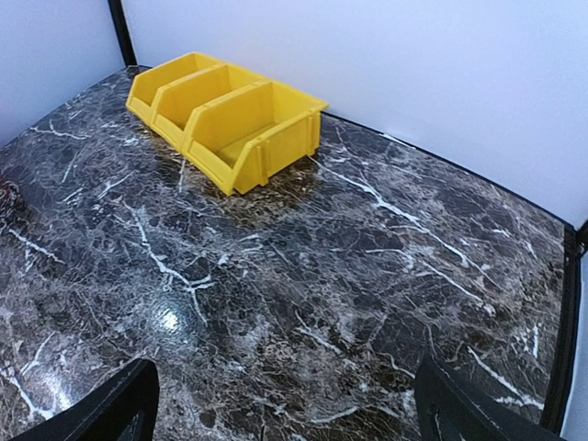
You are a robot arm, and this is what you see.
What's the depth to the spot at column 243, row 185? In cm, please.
It's 38.9 cm away.
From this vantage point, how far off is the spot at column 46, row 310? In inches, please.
Estimated at 11.6 in.
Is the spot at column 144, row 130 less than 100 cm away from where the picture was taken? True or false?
true
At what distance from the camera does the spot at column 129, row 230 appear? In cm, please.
Depth: 37.2 cm.
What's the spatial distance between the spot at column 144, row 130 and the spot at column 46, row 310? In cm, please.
Looks like 36.3 cm.
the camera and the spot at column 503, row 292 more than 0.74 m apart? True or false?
false
